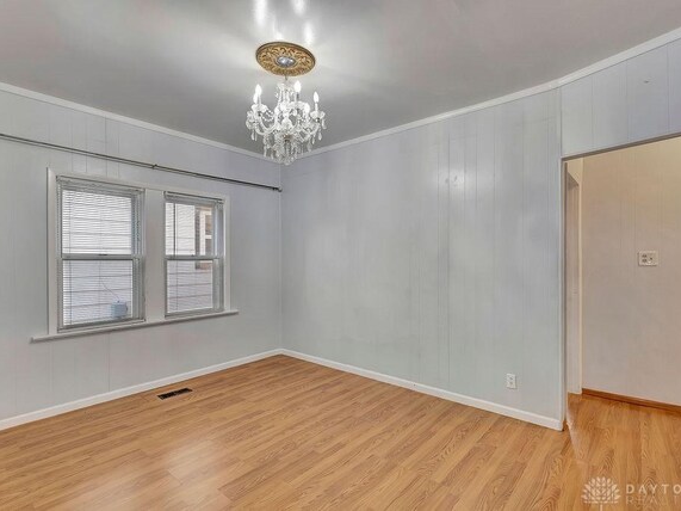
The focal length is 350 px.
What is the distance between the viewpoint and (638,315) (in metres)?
3.29

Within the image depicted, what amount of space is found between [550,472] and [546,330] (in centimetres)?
102

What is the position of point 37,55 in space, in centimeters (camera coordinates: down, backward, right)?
(-136, -241, -206)

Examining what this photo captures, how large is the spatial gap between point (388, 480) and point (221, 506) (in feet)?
3.20

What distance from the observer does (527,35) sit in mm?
2178

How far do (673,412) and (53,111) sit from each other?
5.98 meters

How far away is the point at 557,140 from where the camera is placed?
9.00 ft

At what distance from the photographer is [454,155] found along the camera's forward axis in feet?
10.9

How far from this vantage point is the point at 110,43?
2269mm

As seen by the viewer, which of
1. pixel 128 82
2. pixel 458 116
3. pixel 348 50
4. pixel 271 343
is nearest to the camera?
pixel 348 50

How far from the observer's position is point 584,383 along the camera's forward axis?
3.54m

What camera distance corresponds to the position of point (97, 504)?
195cm

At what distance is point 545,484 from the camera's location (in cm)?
212

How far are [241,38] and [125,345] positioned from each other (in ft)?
9.72

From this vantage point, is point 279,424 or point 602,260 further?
point 602,260

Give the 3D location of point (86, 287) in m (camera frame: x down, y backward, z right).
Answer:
(0.29, -3.28, -2.34)

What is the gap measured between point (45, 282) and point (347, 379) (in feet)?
9.76

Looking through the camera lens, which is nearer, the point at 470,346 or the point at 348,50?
the point at 348,50

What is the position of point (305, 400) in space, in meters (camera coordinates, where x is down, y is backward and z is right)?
(1.38, -3.37, -0.33)

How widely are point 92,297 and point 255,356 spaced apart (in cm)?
200

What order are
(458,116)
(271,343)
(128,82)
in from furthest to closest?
(271,343), (458,116), (128,82)

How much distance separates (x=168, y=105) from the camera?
320cm

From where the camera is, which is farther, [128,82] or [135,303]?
[135,303]
